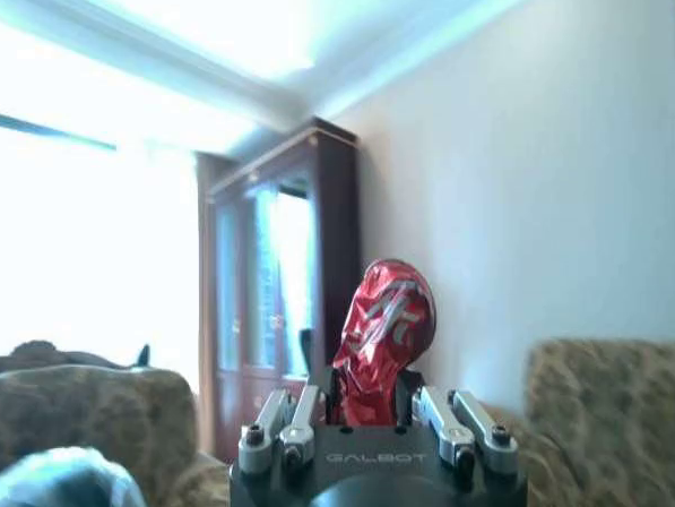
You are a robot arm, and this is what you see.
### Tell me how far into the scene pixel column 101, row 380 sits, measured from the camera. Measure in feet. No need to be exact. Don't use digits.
Four feet.

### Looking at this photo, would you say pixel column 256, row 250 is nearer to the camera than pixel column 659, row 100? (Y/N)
N.

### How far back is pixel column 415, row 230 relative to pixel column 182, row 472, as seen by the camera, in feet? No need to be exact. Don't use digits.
Three feet.

